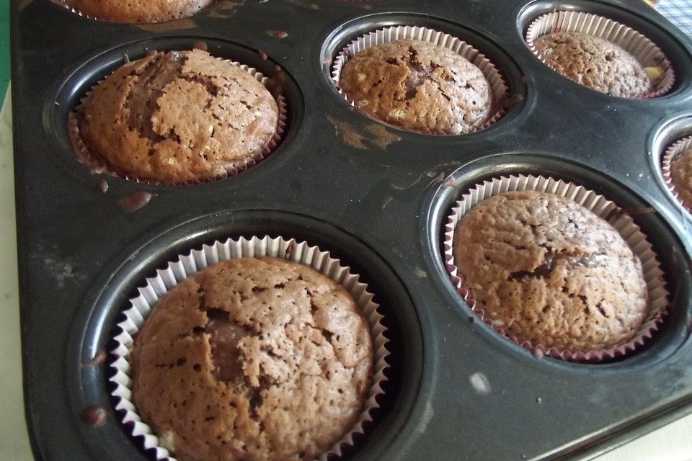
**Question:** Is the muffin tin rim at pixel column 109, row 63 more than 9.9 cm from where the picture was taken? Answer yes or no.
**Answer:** yes

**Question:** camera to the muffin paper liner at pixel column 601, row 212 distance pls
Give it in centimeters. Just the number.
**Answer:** 22.2

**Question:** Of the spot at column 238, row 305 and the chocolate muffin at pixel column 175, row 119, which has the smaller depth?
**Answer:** spot at column 238, row 305

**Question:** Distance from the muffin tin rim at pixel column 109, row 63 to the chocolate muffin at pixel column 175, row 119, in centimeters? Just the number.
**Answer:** 3.9

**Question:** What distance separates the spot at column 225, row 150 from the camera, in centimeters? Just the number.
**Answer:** 21.7

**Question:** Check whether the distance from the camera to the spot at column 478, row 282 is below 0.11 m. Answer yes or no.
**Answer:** no

